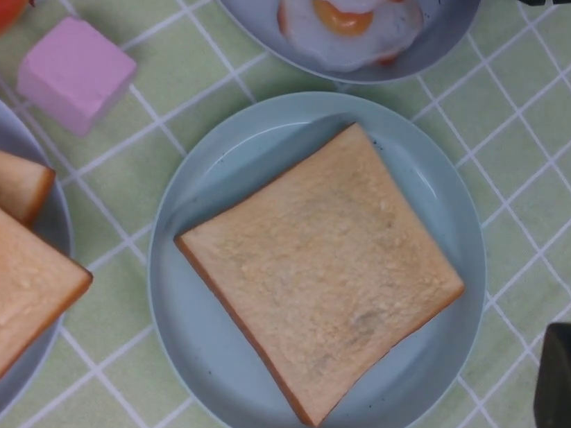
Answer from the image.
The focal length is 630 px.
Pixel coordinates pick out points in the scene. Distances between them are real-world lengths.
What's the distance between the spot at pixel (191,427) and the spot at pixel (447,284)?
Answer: 153 mm
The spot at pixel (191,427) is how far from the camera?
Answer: 312 mm
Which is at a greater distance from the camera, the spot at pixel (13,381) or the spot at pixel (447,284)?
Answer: the spot at pixel (447,284)
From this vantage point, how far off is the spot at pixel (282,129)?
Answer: 340 mm
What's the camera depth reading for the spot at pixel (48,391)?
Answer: 297 mm
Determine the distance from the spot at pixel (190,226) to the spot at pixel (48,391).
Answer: 98 mm
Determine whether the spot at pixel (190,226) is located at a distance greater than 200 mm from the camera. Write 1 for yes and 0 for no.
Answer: 1
